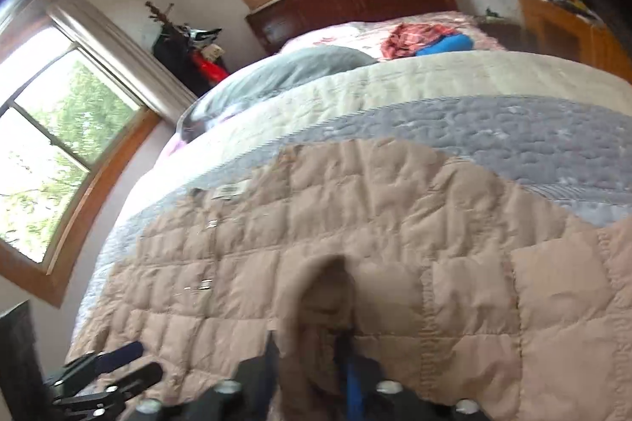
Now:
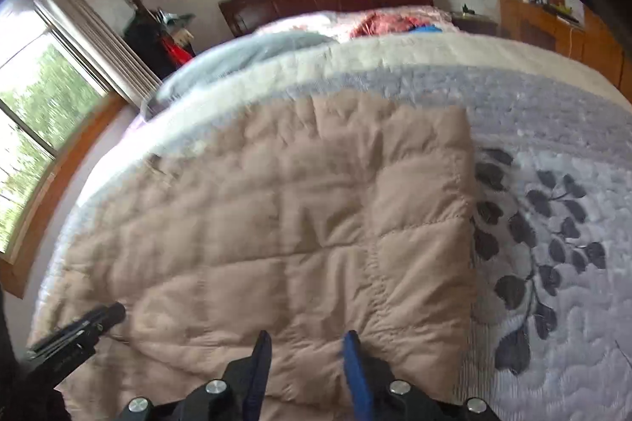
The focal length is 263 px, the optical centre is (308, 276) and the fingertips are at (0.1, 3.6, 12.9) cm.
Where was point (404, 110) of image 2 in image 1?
[454, 164]
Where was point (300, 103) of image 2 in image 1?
[346, 149]
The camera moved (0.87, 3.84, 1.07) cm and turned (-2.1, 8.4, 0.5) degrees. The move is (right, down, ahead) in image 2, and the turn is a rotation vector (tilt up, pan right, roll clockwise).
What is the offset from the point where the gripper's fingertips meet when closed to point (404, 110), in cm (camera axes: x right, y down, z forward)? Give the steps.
In image 1: (454, 164)
Lens distortion: too large to triangulate
Estimated depth ≈ 16.5 cm
Right of the camera ≈ 7.6 cm
Down from the camera ≈ -13.0 cm
From the fingertips = (right, down, depth) - fingertips = (7.6, -13.0, 16.5) - (0.1, 3.6, 12.9) = (7.5, -16.6, 3.6) cm
Between the fingers? no
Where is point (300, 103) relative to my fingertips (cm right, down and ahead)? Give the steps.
In image 1: (346, 149)
Lens distortion: too large to triangulate
Estimated depth ≈ 22.4 cm
Right of the camera ≈ -0.8 cm
Down from the camera ≈ -17.6 cm
From the fingertips = (right, down, depth) - fingertips = (-0.8, -17.6, 22.4) - (0.1, 3.6, 12.9) = (-0.9, -21.2, 9.5) cm
Between the fingers? no
